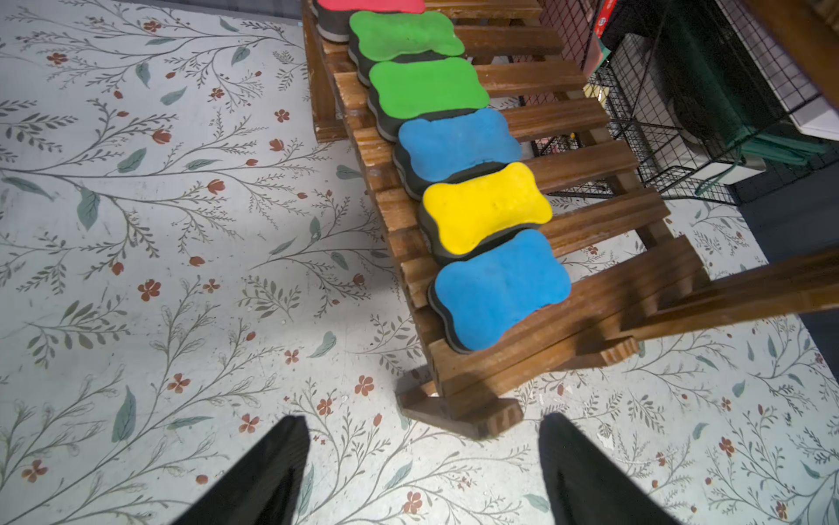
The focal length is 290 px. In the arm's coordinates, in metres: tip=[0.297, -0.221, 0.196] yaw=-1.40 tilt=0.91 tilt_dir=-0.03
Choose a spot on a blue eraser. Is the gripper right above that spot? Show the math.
Blue eraser: at (487, 290)
Going straight down, the gripper lands at: (368, 411)
Error right in the picture: about 0.036 m
Error up in the picture: about 0.051 m
Picture right, in the arm's axes = (cos(yaw), sin(yaw)) = (cos(-1.40), sin(-1.40)) = (0.170, -0.985)
Picture up, in the arm's axes = (-sin(yaw), cos(yaw)) = (0.985, 0.170)
Move = error right * picture right + error up * picture up = 0.036 * (0.170, -0.985) + 0.051 * (0.985, 0.170) = (0.056, -0.027) m
Target = tip + move = (0.297, -0.221) + (0.056, -0.027) = (0.353, -0.248) m
Length of the move = sqrt(0.056^2 + (-0.027)^2) = 0.062 m
Lined up (within 0.02 m)? 0.062 >= 0.02, so no
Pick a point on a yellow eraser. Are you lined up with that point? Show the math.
Yellow eraser: at (476, 208)
Going straight down, the gripper lands at: (368, 411)
Error right in the picture: about 0.033 m
Error up in the picture: about 0.091 m
Picture right, in the arm's axes = (cos(yaw), sin(yaw)) = (cos(-1.40), sin(-1.40)) = (0.170, -0.985)
Picture up, in the arm's axes = (-sin(yaw), cos(yaw)) = (0.985, 0.170)
Move = error right * picture right + error up * picture up = 0.033 * (0.170, -0.985) + 0.091 * (0.985, 0.170) = (0.095, -0.017) m
Target = tip + move = (0.297, -0.221) + (0.095, -0.017) = (0.392, -0.238) m
Length of the move = sqrt(0.095^2 + (-0.017)^2) = 0.097 m
Lined up (within 0.02 m)? 0.097 >= 0.02, so no
